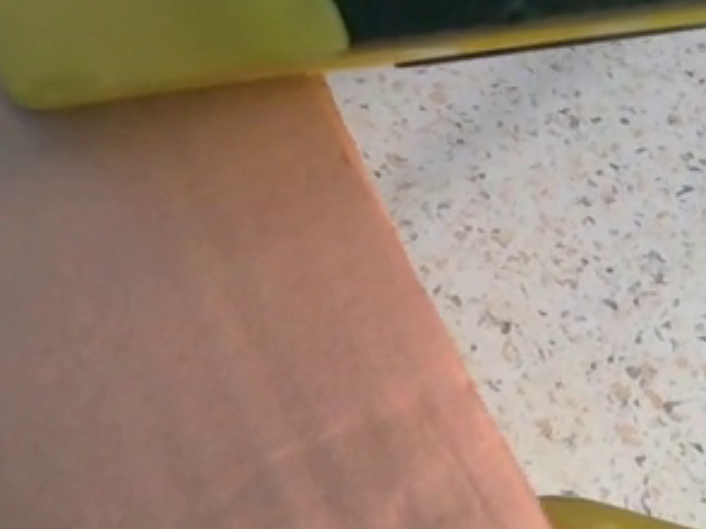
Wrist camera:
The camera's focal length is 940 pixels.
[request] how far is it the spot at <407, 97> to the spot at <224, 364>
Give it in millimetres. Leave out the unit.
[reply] 172
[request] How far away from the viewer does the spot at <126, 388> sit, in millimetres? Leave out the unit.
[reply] 67
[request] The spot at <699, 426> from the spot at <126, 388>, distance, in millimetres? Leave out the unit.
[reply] 164
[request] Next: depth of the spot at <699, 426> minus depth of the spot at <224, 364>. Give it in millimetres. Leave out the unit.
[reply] 135
